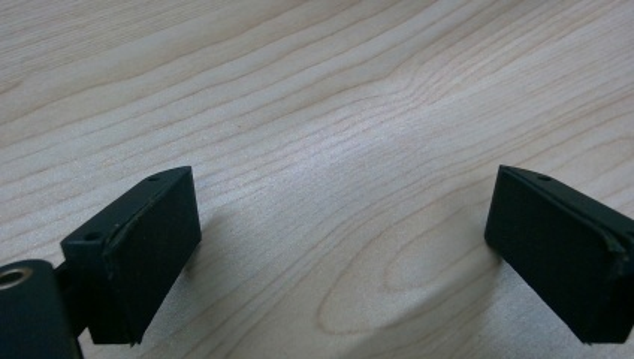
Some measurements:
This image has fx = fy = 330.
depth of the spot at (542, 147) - 15 cm
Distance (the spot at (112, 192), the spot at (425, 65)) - 16 cm
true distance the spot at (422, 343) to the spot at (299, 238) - 6 cm
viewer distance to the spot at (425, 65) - 17 cm
